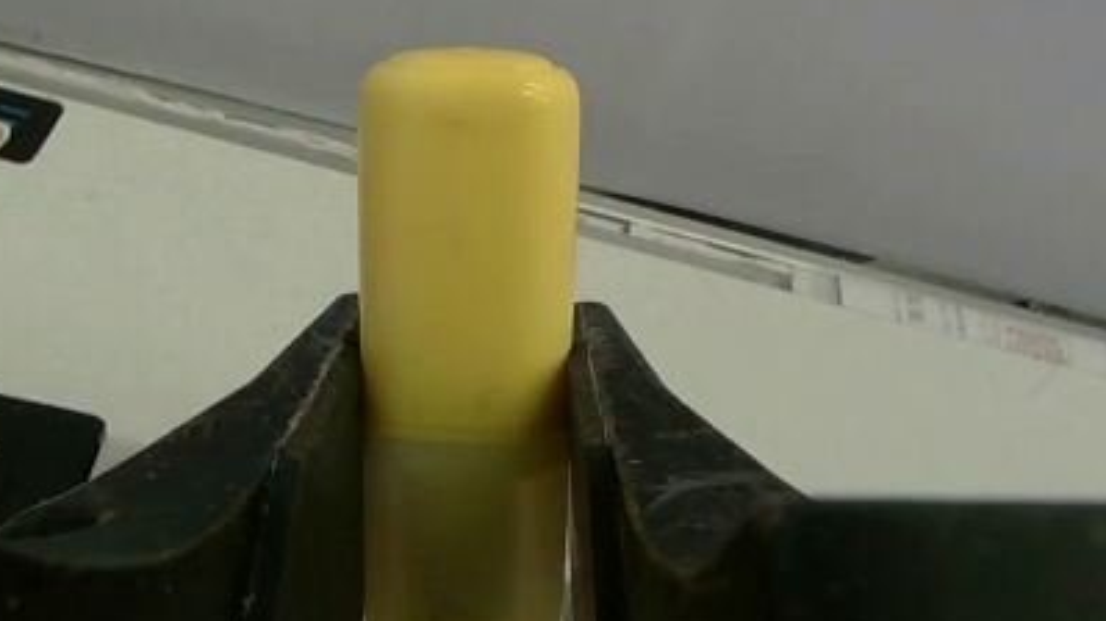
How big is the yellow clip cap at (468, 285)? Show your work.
Actual span: about 4.2 cm
Edge pixels: (468, 51), (468, 436)
Span in pixels = 436 - 51 = 385 px
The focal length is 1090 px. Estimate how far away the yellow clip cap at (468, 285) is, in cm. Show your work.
Distance from the camera = focal length * actual span / span in pixels = 1090 * 4.2 / 385 = 11.9 cm
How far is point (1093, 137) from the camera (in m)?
0.43
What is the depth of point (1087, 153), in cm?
43.7
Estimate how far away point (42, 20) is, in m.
0.44
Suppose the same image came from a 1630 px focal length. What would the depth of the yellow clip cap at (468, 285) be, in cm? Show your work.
Distance from the camera = focal length * actual span / span in pixels = 1630 * 4.2 / 385 = 17.8 cm
